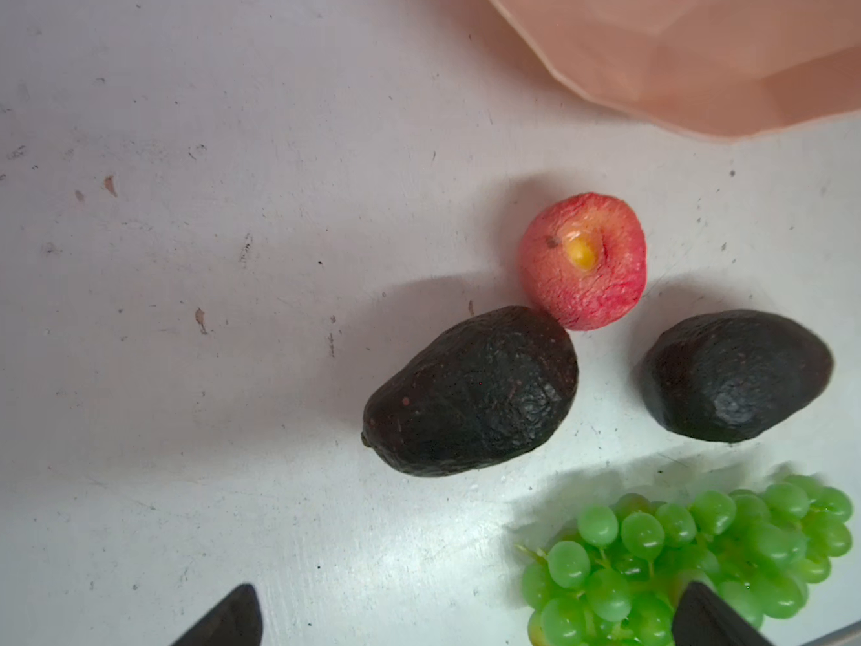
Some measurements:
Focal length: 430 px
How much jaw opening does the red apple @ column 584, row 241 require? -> 5.2 cm.
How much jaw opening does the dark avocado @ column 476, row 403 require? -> 5.1 cm.
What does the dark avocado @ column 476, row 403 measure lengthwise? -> 9.0 cm.
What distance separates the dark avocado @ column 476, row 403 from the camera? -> 16.1 cm.
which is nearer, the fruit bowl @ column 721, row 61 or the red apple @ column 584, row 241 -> The red apple.
